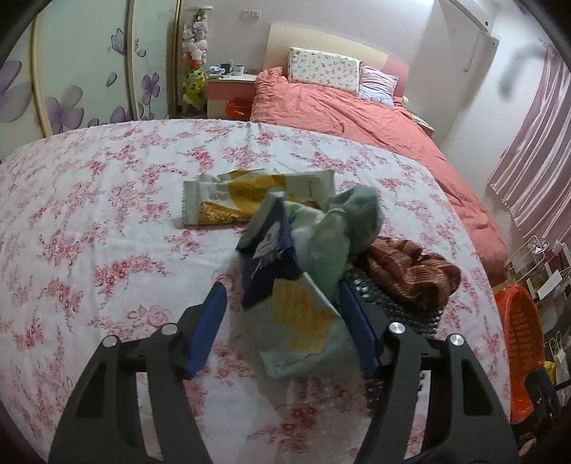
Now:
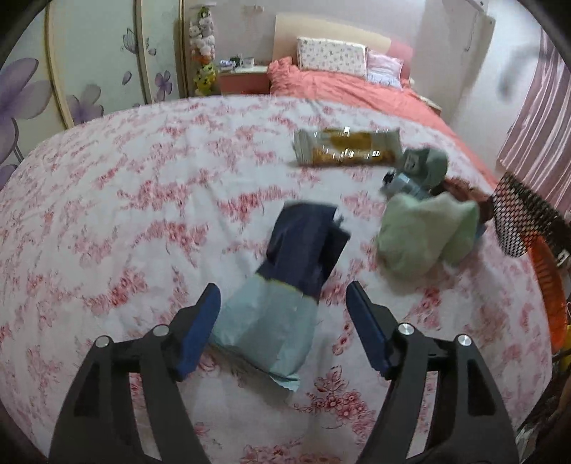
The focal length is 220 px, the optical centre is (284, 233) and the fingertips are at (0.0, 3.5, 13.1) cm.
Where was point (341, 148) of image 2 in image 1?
[240, 200]
